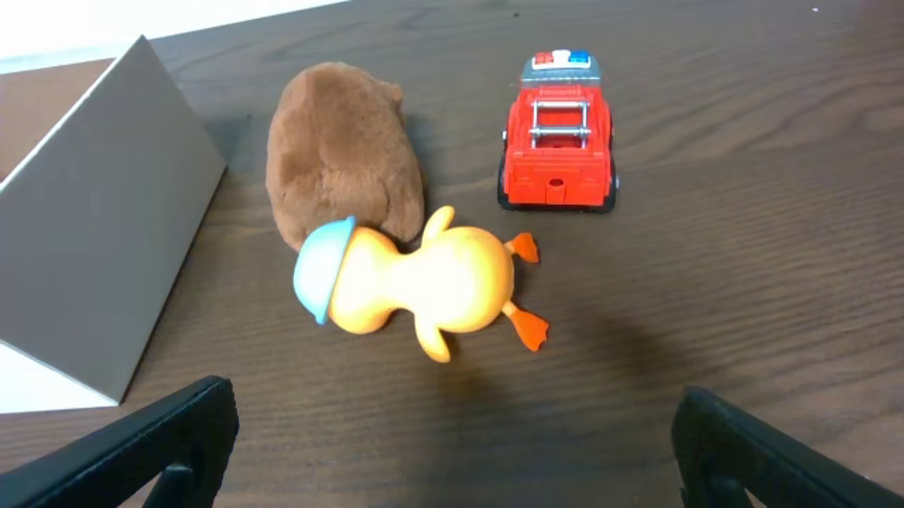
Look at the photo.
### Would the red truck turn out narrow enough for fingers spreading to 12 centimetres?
yes

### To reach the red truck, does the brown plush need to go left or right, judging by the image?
right

